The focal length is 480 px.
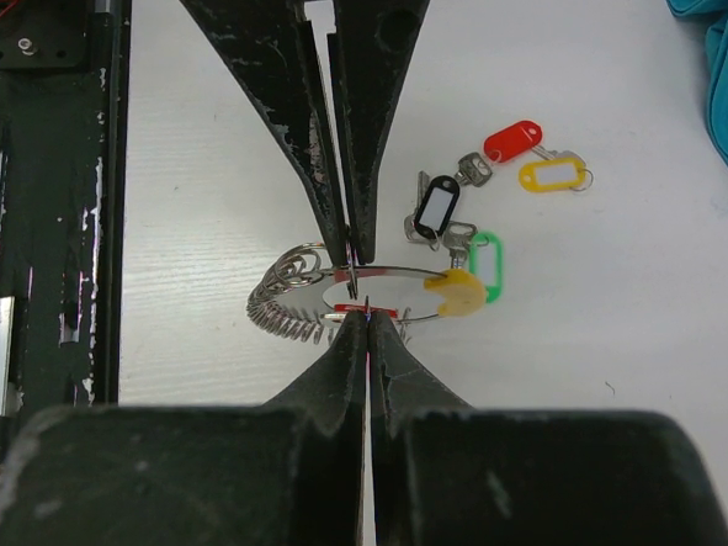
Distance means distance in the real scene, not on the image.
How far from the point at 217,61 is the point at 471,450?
37.1 cm

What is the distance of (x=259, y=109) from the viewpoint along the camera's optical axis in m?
0.103

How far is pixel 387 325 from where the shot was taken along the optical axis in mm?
128

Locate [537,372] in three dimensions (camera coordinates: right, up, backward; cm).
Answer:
(11.2, -6.4, -30.6)

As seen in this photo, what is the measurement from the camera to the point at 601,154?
0.347 m

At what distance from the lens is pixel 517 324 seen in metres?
0.313

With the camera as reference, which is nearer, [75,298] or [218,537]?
[218,537]

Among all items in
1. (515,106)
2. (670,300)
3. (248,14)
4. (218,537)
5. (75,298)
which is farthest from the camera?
(515,106)

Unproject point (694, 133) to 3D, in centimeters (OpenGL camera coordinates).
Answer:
(25.3, 10.7, -35.7)

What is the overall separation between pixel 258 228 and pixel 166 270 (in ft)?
0.206

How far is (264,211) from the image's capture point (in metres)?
0.320

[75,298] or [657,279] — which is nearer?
[75,298]

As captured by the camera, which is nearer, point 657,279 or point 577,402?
point 577,402

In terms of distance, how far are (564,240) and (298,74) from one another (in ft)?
0.915

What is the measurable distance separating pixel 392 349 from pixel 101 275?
0.258 metres

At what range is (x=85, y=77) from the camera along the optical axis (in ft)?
1.091

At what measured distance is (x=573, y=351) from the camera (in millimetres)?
311

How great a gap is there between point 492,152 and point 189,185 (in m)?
0.209

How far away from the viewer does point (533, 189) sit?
33.6 centimetres

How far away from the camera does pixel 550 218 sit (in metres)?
0.332

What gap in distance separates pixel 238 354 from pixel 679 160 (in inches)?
13.58

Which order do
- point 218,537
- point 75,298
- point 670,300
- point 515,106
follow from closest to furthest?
point 218,537 → point 75,298 → point 670,300 → point 515,106

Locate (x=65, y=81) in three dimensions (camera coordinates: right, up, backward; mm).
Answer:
(-205, 131, -330)
